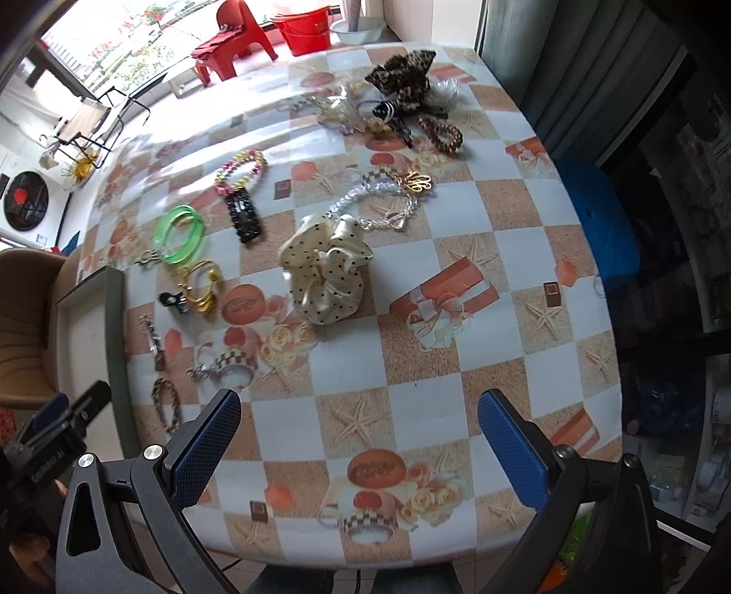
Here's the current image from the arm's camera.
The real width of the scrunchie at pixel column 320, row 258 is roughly 0.08 meters.
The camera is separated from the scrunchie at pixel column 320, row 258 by 0.23 meters.
